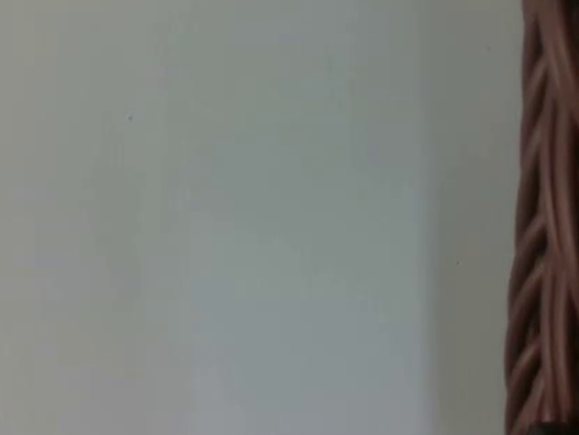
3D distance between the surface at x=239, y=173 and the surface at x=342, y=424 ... 9cm
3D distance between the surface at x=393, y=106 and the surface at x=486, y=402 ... 11cm
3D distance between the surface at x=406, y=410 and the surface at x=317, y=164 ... 9cm
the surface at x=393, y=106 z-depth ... 28cm
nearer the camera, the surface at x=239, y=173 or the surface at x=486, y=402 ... the surface at x=239, y=173
